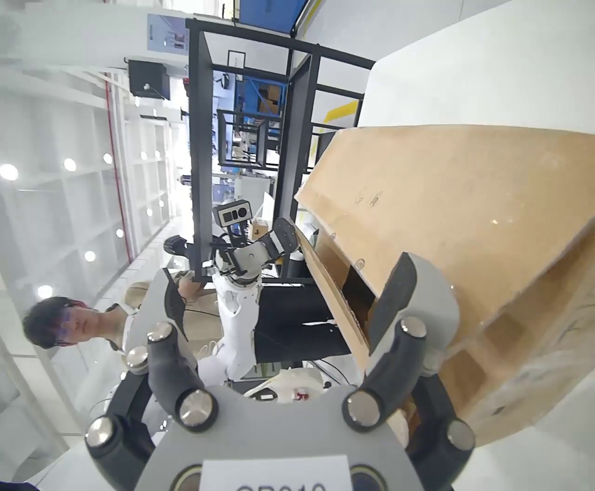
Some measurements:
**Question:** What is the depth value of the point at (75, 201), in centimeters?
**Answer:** roughly 360.2 centimeters

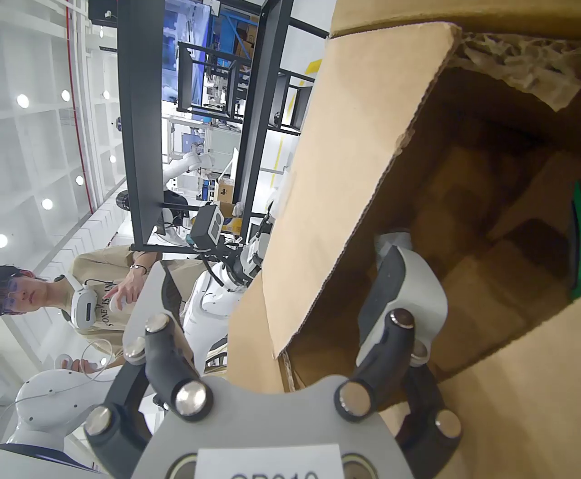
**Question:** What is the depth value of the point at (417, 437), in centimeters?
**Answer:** roughly 6.4 centimeters

